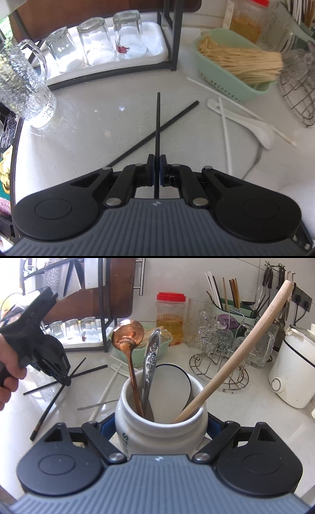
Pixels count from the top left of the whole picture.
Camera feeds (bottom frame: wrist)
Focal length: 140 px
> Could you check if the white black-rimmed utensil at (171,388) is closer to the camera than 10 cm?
no
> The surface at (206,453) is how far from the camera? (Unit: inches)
2.3 in
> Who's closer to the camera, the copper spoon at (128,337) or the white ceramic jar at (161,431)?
the white ceramic jar
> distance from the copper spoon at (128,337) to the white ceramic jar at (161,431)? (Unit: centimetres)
7.9 cm
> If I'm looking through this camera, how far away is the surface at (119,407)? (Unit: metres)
0.102 m
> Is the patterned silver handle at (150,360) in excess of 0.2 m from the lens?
no
